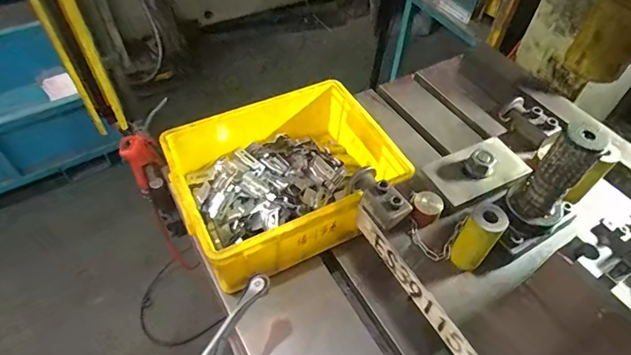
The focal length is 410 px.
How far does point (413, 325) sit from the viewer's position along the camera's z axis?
0.616m

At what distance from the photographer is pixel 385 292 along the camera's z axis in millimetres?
645

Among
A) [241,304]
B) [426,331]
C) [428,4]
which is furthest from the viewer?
[428,4]

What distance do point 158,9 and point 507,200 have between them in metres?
2.598

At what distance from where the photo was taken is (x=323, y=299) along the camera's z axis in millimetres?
637

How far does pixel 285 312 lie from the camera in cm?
62.6

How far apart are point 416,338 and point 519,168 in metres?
0.301

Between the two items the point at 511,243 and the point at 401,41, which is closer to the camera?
the point at 511,243

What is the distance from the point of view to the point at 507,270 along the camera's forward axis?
21.12 inches

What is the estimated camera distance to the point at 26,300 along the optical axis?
1.676 meters

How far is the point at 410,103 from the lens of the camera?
0.962m

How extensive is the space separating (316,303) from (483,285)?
0.818ft

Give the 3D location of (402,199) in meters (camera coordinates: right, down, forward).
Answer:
(0.114, 0.029, 0.535)

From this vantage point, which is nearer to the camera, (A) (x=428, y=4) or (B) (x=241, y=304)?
(B) (x=241, y=304)

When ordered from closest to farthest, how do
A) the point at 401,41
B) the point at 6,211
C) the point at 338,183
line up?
the point at 338,183 → the point at 401,41 → the point at 6,211

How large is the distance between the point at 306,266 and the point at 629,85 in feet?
3.076

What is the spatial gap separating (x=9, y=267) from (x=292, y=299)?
5.432ft

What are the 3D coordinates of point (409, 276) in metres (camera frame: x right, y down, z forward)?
(0.124, 0.130, 0.535)

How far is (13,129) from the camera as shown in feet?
5.716

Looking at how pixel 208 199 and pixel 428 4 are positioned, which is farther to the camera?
pixel 428 4

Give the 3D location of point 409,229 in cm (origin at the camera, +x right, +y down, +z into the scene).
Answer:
(13.0, 7.2, 56.5)

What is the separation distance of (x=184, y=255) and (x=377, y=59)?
133.1cm

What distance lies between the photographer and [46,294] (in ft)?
5.601
